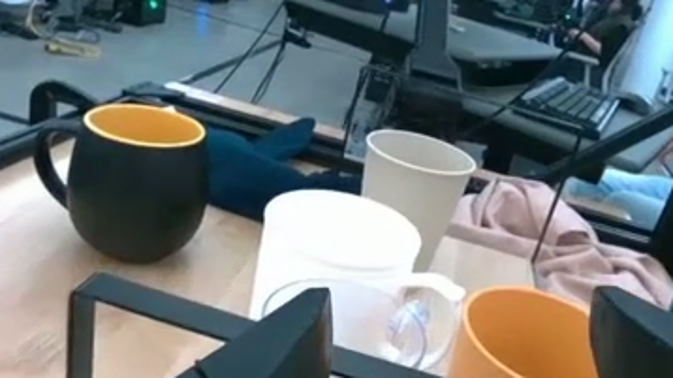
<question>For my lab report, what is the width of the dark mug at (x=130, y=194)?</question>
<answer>13.9 cm</answer>
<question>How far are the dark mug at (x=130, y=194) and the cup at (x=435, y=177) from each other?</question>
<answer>22.8 cm</answer>
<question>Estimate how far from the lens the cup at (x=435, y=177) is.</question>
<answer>40.5 cm</answer>
